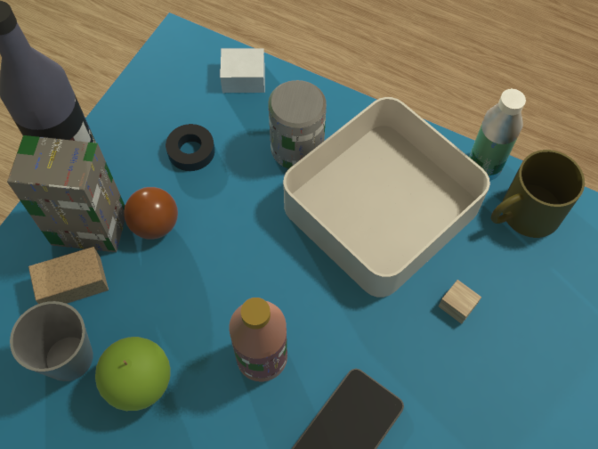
| camera-to-mug @ (546, 185) distance | 0.989 m |
| viewer distance to the cup @ (52, 341) | 0.891 m |
| viewer distance to the bottle @ (33, 82) | 0.811 m |
| farther one between the spot at (432, 93) and the spot at (483, 191) | the spot at (432, 93) |
| the block @ (459, 301) z-depth | 0.897 m |
| the spot at (454, 17)-the spot at (164, 369) closer to camera | the spot at (164, 369) |
